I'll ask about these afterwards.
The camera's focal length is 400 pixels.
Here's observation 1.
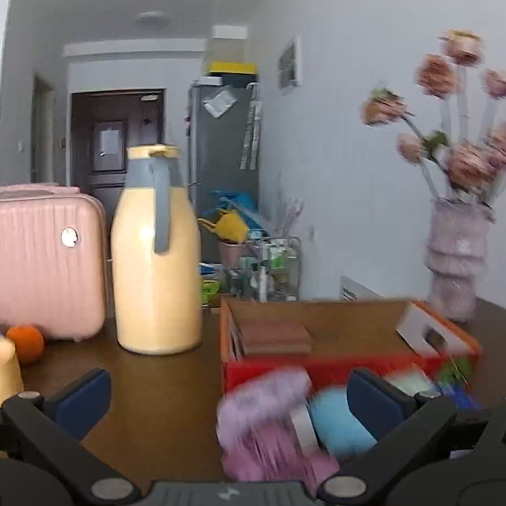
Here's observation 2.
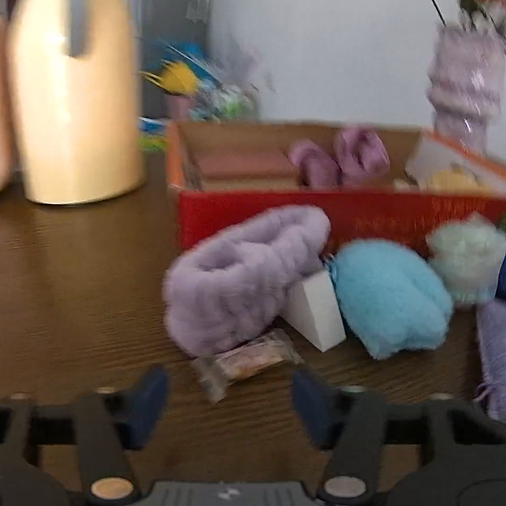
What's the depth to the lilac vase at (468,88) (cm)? 49.2 cm or so.
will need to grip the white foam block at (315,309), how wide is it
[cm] Something like 3.3 cm.
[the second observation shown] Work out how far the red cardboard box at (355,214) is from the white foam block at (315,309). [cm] It's about 8.2 cm.
